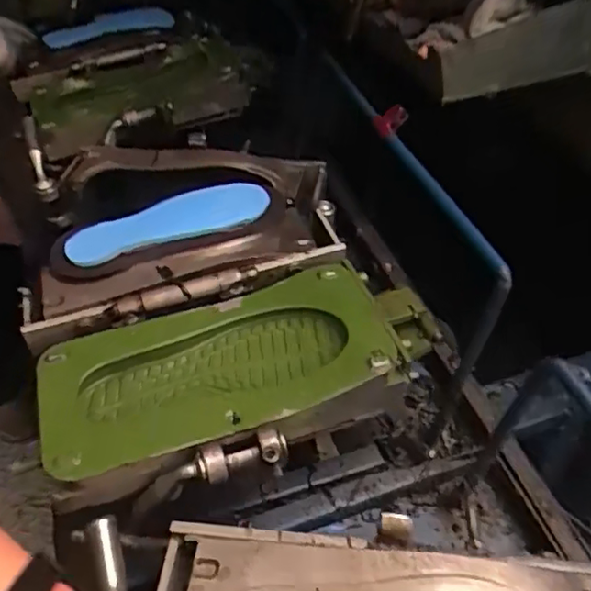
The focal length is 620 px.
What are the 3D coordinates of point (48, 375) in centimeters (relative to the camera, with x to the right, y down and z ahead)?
(-24.8, 8.0, 62.3)

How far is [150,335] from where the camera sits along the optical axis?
2.109 feet

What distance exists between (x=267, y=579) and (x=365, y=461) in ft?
0.786

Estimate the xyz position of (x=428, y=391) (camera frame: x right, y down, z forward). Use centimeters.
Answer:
(16.4, 11.9, 76.9)

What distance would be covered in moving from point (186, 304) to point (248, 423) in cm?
15.7

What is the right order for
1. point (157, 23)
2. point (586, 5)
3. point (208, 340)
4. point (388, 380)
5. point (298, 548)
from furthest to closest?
point (157, 23)
point (586, 5)
point (208, 340)
point (388, 380)
point (298, 548)

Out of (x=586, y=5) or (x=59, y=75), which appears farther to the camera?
(x=59, y=75)

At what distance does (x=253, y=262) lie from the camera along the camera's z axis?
69.4cm

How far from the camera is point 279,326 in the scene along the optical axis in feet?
2.156

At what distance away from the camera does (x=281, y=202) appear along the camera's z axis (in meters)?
0.777

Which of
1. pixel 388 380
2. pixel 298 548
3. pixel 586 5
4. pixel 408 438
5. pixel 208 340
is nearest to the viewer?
pixel 298 548

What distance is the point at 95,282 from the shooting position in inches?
27.11

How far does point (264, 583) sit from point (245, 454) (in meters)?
0.102

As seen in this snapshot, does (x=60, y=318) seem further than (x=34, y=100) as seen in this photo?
No

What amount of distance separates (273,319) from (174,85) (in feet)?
1.533

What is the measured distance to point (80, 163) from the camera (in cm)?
88.1

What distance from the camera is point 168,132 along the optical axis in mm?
893

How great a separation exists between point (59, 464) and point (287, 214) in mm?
387

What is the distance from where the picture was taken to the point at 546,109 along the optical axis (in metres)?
0.938

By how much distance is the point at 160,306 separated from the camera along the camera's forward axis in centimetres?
65.5

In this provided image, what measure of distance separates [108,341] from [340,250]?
0.889 feet

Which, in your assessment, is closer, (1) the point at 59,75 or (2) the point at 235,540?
(2) the point at 235,540

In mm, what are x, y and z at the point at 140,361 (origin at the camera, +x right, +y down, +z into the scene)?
(-158, 67, 637)
